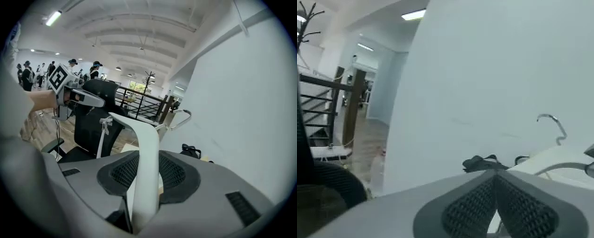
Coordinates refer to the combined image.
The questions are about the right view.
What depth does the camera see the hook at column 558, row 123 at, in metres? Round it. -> About 0.58 m.
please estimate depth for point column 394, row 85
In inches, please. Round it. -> About 177 in.
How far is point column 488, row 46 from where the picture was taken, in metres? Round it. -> About 0.82 m.
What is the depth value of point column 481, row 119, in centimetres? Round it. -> About 84 cm.
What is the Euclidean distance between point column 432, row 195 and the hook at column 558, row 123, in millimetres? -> About 759 mm.
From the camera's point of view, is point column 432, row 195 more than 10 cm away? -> No.
